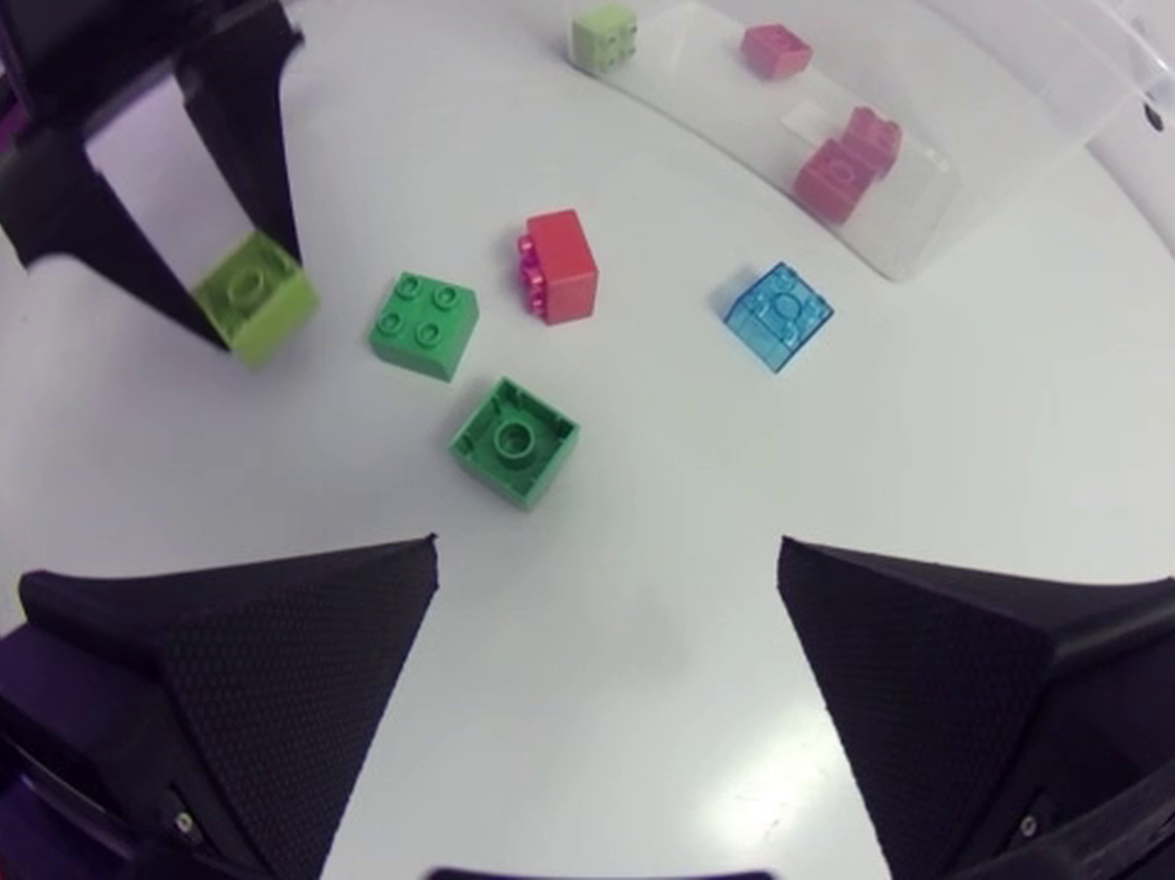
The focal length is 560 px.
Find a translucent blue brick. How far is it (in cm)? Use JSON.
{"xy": [780, 313], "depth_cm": 21.3}
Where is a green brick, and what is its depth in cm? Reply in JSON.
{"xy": [514, 441], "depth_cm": 18.9}
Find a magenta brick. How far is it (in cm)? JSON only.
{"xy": [775, 52], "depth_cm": 19.0}
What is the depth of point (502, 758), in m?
0.164
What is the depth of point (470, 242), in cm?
23.1
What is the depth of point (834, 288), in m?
0.243
